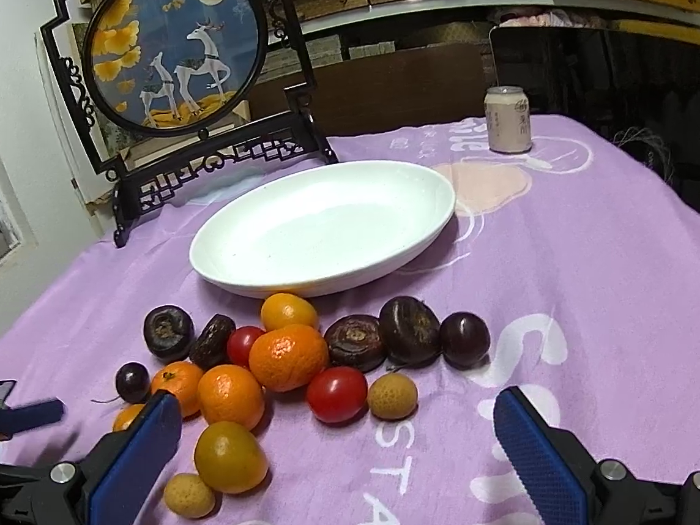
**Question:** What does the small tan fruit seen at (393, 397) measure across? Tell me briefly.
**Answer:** Roughly 2.5cm.

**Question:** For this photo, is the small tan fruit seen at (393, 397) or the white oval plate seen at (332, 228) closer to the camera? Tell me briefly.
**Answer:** The small tan fruit is in front.

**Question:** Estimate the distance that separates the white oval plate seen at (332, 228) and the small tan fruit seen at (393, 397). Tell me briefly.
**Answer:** Around 23.2cm, point to point.

